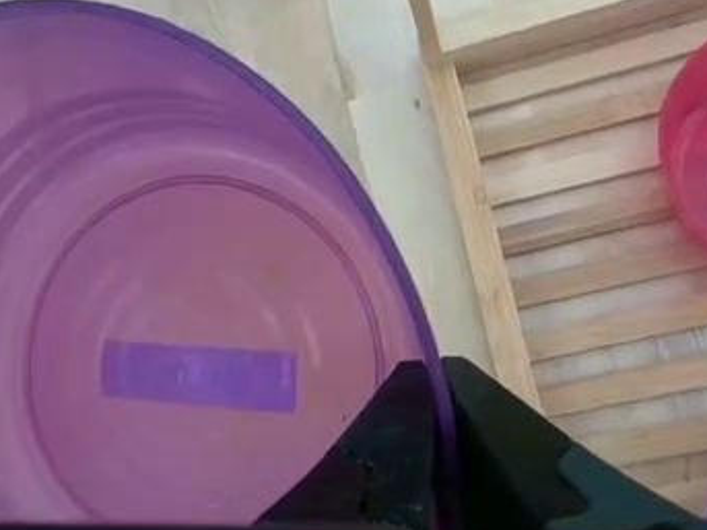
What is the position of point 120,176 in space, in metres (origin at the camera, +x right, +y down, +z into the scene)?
(-0.042, -0.016, 0.120)

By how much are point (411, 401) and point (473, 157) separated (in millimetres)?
267

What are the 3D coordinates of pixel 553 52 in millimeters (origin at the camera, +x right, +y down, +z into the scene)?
(106, -112, 351)

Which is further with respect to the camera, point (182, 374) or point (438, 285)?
point (438, 285)

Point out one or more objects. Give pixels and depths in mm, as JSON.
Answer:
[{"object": "shelf", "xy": [602, 343], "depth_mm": 313}]

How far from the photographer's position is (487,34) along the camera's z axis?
336 mm

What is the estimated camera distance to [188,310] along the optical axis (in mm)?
130

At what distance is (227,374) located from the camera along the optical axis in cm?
13.0

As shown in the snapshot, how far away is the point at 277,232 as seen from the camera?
0.122 metres

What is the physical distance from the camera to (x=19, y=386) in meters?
0.133

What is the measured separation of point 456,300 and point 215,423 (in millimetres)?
222

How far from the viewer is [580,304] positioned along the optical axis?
0.321m

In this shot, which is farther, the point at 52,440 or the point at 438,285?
the point at 438,285

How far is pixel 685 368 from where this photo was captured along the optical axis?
30.3cm

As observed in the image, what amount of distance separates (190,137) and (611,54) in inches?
11.56

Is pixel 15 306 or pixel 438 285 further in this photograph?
pixel 438 285

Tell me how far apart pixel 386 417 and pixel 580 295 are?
0.865ft

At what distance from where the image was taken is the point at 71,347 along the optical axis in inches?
5.25
